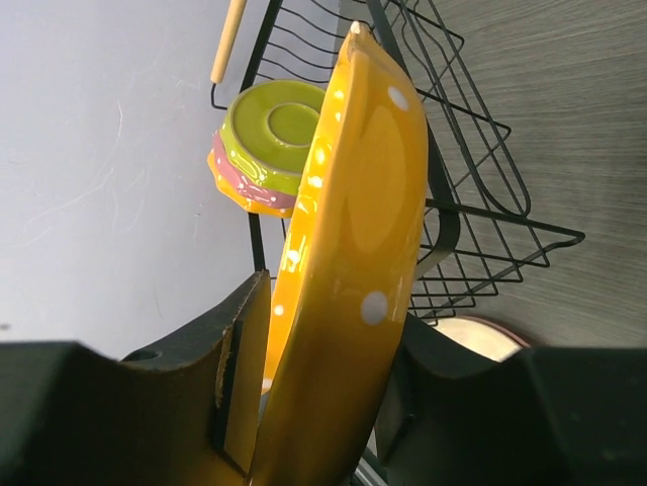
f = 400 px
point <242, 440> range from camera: 8.8 cm
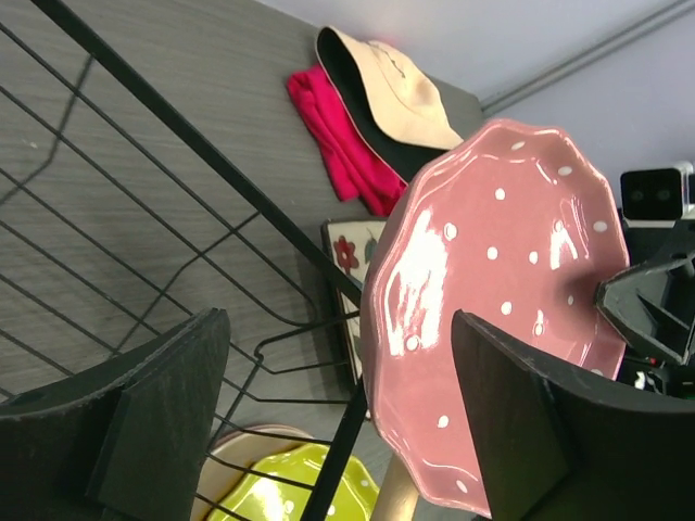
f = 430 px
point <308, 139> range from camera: 52.4 cm
